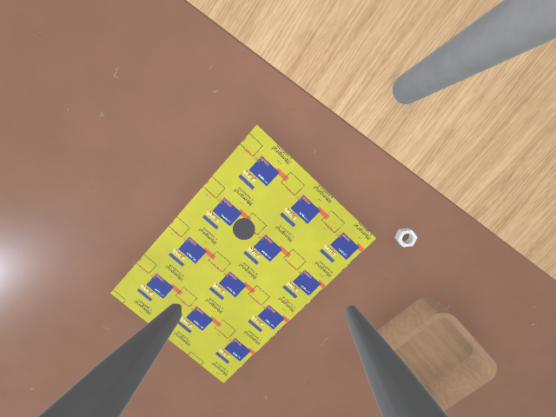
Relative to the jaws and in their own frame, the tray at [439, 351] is 6.9 inches to the right, 5.0 inches down and 5.3 inches forward.
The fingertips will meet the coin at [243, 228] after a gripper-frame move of 1.1 inches to the left, 0.4 inches up and 4.8 inches forward.
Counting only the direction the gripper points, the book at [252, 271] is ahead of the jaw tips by 4.9 inches.
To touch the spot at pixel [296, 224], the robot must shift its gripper 0.9 inches to the right, 0.6 inches up and 4.9 inches forward.
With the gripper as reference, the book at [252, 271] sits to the left.
